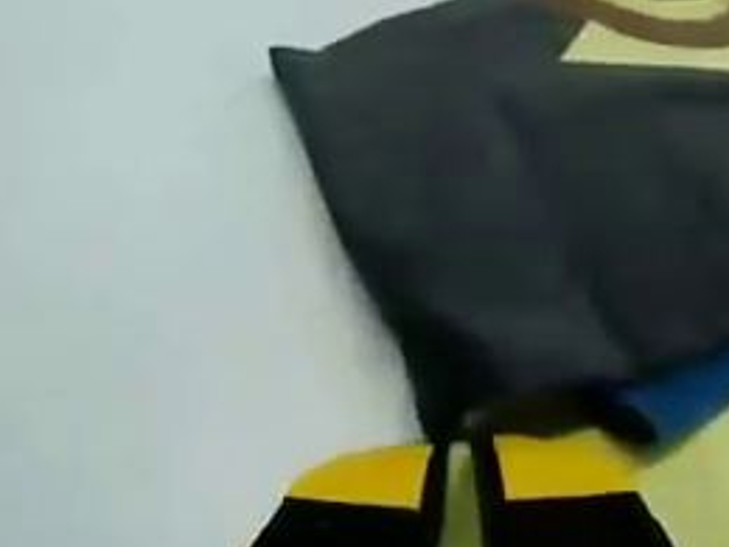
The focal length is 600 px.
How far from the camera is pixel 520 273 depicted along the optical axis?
0.471 feet

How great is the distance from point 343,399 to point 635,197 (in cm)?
10.2

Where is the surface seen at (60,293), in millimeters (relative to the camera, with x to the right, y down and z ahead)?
(-88, 9, 157)

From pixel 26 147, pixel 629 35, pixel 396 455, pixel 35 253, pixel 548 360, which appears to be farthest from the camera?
pixel 629 35

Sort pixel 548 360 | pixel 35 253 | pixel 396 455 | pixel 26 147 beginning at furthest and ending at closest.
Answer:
pixel 26 147
pixel 35 253
pixel 548 360
pixel 396 455

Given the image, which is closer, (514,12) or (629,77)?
(629,77)

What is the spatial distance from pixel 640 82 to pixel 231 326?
0.540 feet

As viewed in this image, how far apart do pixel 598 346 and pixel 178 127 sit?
5.93 inches

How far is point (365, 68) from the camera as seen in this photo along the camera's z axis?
0.198 m

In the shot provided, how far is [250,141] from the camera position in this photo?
0.626 feet

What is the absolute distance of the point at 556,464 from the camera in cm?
9.3

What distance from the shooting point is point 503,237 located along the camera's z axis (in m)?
0.150

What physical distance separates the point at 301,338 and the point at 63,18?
0.208 m

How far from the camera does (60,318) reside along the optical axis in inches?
5.99

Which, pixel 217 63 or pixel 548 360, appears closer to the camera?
pixel 548 360

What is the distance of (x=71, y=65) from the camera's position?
21.8 centimetres

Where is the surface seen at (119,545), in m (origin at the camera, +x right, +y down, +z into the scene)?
(-0.057, 0.064, 0.119)

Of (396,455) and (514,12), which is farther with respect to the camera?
(514,12)

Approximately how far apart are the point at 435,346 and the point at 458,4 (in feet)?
0.521

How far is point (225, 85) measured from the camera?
20.8 centimetres

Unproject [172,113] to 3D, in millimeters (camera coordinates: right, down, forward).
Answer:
(-69, -54, 199)

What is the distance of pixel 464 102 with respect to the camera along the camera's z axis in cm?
18.4

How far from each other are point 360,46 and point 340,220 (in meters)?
0.080
